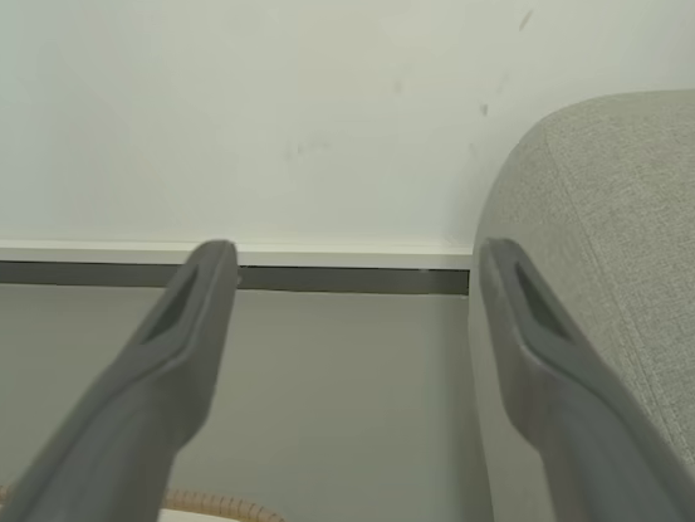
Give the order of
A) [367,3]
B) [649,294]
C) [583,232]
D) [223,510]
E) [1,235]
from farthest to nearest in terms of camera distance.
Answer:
[1,235], [367,3], [223,510], [583,232], [649,294]

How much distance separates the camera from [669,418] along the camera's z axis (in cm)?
24.7

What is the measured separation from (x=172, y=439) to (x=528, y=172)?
15.52 inches

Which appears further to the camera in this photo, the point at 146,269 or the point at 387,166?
the point at 146,269

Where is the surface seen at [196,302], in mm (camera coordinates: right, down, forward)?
(-23, 6, 98)

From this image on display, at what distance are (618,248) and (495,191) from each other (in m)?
0.20

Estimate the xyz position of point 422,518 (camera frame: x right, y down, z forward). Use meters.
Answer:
(0.069, 0.232, 0.558)

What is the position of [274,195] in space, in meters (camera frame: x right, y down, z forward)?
(-0.082, -0.076, 0.712)

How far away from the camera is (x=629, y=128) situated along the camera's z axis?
403 millimetres

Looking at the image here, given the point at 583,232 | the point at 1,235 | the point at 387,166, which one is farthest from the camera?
the point at 1,235

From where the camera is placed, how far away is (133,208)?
0.75m

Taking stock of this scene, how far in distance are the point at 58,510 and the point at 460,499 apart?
553 millimetres

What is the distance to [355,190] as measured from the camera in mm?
696

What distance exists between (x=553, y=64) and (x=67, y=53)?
0.49 m

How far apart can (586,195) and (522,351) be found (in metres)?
0.31

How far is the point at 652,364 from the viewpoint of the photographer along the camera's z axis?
0.27 m

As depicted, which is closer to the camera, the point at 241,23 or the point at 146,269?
the point at 241,23

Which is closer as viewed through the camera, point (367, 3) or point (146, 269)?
point (367, 3)

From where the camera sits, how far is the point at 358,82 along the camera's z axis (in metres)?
0.62

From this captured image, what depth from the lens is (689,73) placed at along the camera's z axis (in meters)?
0.57

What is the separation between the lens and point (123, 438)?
77 mm

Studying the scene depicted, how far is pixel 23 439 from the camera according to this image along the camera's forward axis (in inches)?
25.71

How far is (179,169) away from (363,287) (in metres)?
0.26
